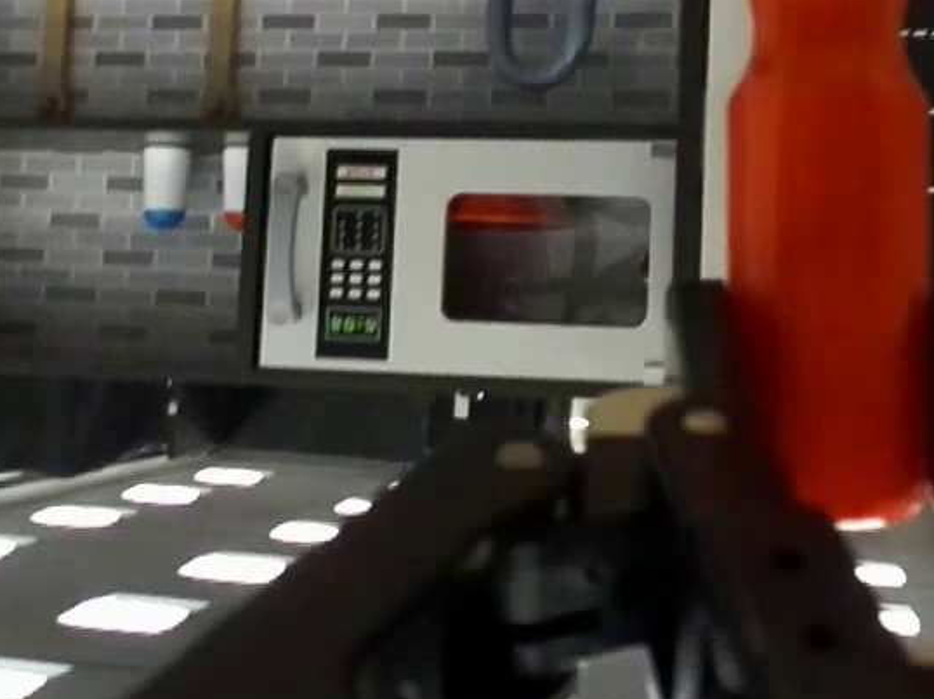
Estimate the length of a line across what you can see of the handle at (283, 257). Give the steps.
Real size: about 10.2 cm
Edges: (281, 325), (287, 173)
Size in pixels = sqrt((287 - 281)^2 + (325 - 173)^2) = 152 px
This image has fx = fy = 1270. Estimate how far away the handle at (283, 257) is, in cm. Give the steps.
Depth = focal length * real size / size in pixels = 1270 * 10.2 / 152 = 85.2 cm
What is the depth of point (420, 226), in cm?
83.7
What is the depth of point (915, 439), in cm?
15.6
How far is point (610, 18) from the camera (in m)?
0.932
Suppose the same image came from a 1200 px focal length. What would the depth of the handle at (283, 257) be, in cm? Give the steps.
Depth = focal length * real size / size in pixels = 1200 * 10.2 / 152 = 80.5 cm
